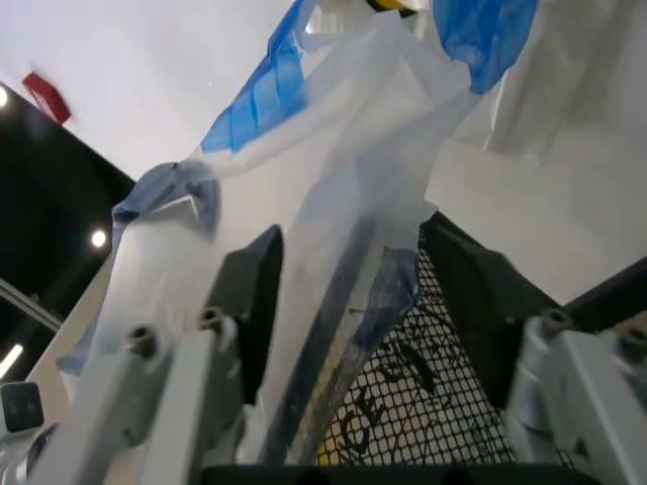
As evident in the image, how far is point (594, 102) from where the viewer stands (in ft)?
1.02

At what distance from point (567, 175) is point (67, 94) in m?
0.99

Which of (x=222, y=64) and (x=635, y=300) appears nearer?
(x=635, y=300)

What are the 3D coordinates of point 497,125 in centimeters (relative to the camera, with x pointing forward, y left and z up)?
(35.6, -19.4, 9.8)

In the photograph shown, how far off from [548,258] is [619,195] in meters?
0.12

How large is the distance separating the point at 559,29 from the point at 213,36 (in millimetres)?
472

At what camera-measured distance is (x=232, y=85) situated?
58.0cm

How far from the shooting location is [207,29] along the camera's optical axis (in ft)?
1.73

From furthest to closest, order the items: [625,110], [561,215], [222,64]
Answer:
[222,64], [561,215], [625,110]

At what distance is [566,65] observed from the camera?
11.74 inches

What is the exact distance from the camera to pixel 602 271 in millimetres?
435

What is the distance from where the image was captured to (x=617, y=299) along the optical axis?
0.43 meters

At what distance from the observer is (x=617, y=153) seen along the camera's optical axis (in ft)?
1.10

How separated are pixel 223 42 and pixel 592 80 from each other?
0.49 metres

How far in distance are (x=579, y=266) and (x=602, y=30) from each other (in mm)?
263

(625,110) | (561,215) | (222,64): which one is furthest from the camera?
(222,64)

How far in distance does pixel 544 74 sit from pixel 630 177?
0.14 meters

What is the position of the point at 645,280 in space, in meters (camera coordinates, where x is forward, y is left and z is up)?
(0.400, -0.401, -0.032)

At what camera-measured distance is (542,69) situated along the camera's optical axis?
12.10 inches

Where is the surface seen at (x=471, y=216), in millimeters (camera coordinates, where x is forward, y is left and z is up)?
(493, -228, 33)

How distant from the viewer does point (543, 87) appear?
31.5 cm

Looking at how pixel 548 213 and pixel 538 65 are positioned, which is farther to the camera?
pixel 548 213

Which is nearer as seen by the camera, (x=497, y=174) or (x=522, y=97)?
(x=522, y=97)
